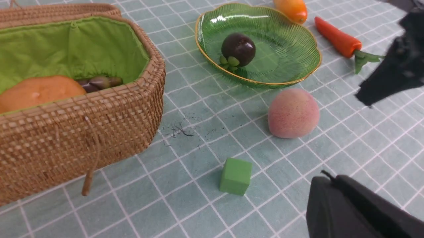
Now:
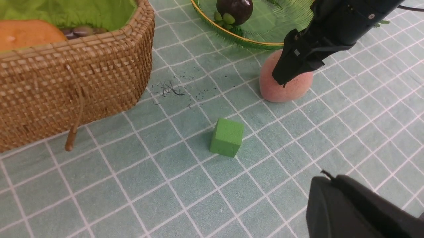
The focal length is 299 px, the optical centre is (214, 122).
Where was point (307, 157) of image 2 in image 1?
hidden
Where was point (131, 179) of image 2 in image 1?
[143, 221]
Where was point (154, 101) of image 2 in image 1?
[165, 143]
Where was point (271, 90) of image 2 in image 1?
[279, 126]
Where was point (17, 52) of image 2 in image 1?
[41, 107]
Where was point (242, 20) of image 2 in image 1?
[246, 62]
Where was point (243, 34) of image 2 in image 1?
[247, 75]
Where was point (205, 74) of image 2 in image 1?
[213, 114]
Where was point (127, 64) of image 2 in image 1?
[140, 112]
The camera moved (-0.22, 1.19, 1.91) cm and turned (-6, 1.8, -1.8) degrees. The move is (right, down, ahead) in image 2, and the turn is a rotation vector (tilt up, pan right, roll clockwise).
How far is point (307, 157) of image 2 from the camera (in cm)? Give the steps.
Same point in image 1: hidden, so can't triangulate
Depth by eye: about 43.9 cm
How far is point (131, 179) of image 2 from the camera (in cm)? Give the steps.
Same point in image 1: (143, 221)
Lens distortion: small
With the camera's turn undone = (143, 221) rotated by (6, -1.8, 1.8) degrees = (133, 186)
Parallax in y = 186 - 179 = 7 px, too small to triangulate
Depth by eye: about 35.9 cm
